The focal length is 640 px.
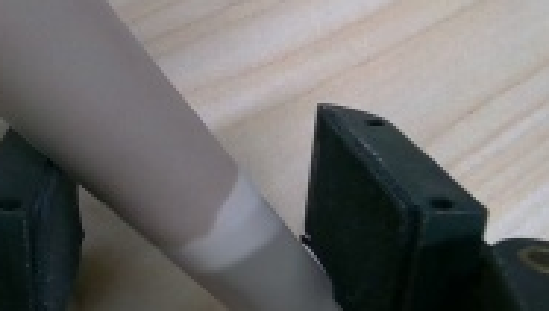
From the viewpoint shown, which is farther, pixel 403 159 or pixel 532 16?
pixel 532 16

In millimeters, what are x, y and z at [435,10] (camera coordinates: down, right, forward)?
(-31, 33, 144)

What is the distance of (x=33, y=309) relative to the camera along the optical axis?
2.74 inches

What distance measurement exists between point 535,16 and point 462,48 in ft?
0.072

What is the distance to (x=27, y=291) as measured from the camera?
6.8cm

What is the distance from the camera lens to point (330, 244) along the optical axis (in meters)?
0.097

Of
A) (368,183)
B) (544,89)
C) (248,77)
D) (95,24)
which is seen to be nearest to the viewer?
(95,24)

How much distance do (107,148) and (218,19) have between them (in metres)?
0.063

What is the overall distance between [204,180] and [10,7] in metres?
0.031

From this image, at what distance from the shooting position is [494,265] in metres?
0.076

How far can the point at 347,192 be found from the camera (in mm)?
91

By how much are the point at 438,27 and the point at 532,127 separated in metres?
0.028

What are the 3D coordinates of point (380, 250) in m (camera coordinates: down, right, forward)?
(0.012, 0.013, 0.083)

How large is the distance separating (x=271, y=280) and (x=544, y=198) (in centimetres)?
7.9

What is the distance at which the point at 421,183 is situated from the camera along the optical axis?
0.081 metres

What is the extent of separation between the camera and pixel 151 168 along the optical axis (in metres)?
0.070

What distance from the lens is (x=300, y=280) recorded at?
0.289ft

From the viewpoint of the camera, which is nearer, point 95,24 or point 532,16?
point 95,24

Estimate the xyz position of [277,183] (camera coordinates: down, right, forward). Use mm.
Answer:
(5, 0, 120)

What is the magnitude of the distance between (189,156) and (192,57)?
51mm

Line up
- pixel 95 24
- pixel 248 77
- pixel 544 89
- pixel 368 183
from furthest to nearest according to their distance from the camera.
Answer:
pixel 544 89
pixel 248 77
pixel 368 183
pixel 95 24

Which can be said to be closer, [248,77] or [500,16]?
[248,77]

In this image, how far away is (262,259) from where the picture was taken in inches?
3.25
